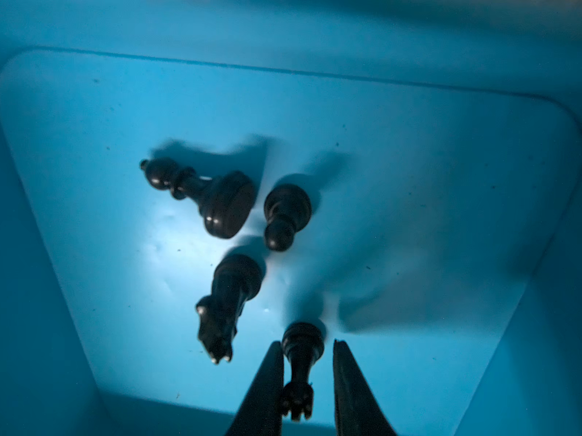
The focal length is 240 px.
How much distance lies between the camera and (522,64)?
2.37 inches

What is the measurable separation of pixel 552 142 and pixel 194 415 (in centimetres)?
18.8

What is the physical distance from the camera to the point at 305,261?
0.091m

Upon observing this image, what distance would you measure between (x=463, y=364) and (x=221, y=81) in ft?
0.448

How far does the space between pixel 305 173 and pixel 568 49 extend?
0.247ft

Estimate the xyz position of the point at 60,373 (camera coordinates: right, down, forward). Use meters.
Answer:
(-0.099, 0.063, 0.114)

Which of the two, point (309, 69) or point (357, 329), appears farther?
point (357, 329)

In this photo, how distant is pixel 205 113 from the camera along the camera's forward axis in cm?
7.6

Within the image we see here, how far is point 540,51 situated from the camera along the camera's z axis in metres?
0.059

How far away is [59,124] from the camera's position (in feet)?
0.271

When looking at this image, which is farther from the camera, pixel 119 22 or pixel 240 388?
pixel 240 388

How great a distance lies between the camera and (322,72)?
0.067m

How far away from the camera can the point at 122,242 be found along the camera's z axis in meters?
0.098

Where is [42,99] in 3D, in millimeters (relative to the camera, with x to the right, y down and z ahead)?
(-76, -34, 80)

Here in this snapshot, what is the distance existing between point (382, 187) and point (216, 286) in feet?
0.202

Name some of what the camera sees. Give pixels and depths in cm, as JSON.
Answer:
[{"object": "knight", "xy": [227, 302], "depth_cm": 7.8}, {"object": "bishop", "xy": [198, 193], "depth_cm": 7.4}, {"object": "pawn", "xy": [287, 215], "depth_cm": 7.1}]

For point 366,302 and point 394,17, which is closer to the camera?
point 394,17

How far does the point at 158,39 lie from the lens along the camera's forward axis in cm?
6.9
